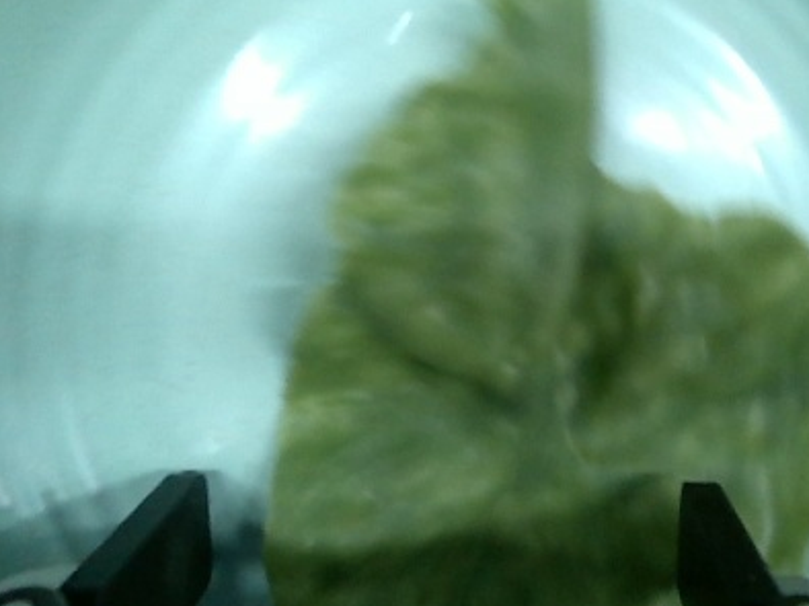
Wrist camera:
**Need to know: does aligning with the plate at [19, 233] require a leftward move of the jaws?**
yes

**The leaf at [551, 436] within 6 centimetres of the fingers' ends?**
yes

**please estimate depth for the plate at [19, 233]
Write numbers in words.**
thirteen centimetres

